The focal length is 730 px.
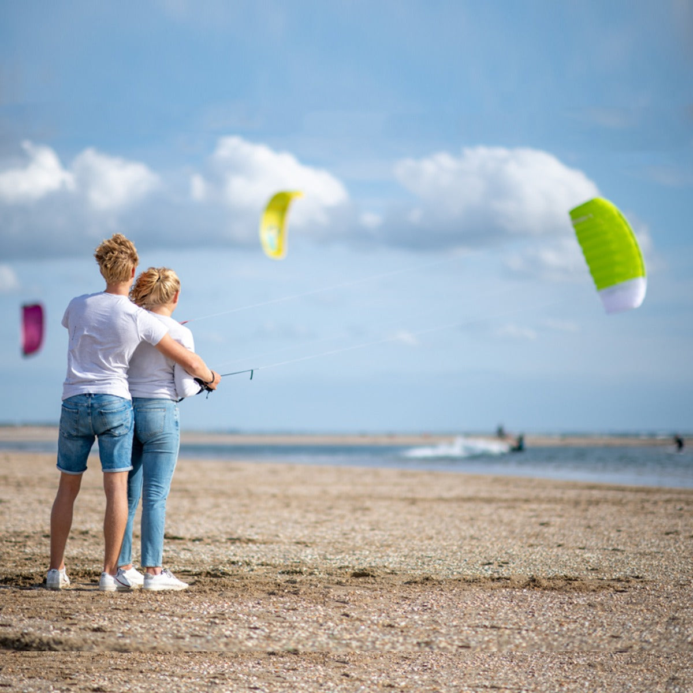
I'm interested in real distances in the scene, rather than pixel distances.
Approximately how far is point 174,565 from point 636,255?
15.6 ft

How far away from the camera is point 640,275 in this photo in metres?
6.63

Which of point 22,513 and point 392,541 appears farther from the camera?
point 22,513

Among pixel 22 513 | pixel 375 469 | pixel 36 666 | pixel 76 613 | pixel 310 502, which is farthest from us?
pixel 375 469

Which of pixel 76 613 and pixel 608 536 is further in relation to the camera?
pixel 608 536

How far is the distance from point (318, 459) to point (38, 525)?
88.9 ft

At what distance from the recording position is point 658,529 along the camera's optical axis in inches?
308

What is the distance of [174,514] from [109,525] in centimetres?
491

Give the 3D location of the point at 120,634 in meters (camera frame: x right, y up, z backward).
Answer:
(-1.01, -1.28, -3.27)

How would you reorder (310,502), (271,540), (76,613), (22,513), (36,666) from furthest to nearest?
(310,502), (22,513), (271,540), (76,613), (36,666)

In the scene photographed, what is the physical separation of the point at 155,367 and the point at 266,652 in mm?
1663

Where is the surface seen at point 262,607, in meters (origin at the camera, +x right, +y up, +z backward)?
(-0.44, -1.36, -3.82)

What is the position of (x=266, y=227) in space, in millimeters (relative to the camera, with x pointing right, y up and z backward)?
(-898, 1332, -8227)

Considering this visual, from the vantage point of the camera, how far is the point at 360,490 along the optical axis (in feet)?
45.1

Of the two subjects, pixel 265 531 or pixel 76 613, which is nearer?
pixel 76 613

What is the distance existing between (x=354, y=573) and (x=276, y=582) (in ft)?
2.07

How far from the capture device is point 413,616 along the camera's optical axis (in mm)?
3754

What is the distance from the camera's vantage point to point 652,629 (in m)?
3.66

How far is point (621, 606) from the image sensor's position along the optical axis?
410 cm

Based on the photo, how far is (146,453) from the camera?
4.12 m

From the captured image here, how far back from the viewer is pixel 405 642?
3.39m

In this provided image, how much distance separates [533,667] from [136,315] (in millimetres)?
2603

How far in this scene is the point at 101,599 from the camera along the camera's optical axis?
3834mm
